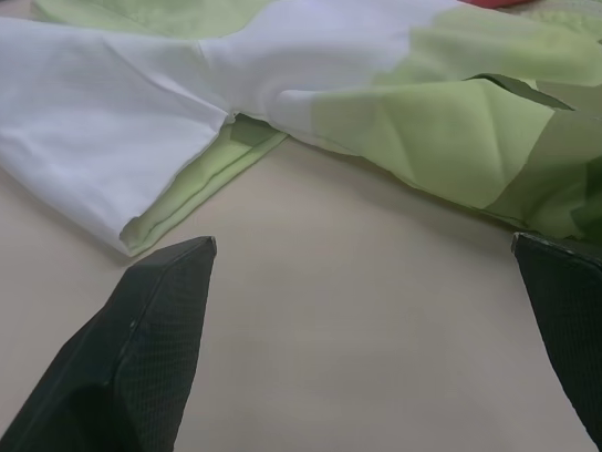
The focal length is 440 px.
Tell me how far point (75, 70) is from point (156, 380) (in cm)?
18.9

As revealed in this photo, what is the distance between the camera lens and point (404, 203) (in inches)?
7.11

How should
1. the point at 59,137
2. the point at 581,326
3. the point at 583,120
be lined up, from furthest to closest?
the point at 59,137, the point at 583,120, the point at 581,326

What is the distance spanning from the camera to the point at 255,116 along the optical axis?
0.681 ft

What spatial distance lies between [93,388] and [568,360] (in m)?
0.078

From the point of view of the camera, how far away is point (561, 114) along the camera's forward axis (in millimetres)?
149

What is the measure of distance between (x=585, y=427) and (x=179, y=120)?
0.187 metres

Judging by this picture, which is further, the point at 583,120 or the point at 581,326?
the point at 583,120

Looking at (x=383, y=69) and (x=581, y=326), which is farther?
(x=383, y=69)

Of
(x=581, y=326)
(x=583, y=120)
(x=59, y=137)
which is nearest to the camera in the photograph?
(x=581, y=326)

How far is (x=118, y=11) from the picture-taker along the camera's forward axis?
0.253 meters

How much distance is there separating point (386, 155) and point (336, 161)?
2.5 cm

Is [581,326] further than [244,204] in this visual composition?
No

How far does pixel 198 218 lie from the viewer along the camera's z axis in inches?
7.46

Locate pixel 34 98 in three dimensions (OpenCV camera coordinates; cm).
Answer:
(-12.6, -6.1, 20.7)

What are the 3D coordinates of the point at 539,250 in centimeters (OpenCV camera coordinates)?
(4.9, 0.5, 8.8)

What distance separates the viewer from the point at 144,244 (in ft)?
0.597

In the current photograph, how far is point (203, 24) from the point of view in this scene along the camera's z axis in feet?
0.765

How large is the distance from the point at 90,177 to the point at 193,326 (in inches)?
5.19

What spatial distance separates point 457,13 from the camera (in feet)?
0.710

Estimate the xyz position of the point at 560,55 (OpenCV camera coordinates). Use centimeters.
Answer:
(11.9, -7.8, 19.2)

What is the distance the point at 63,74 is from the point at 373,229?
0.531 feet

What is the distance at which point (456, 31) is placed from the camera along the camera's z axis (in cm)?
20.0
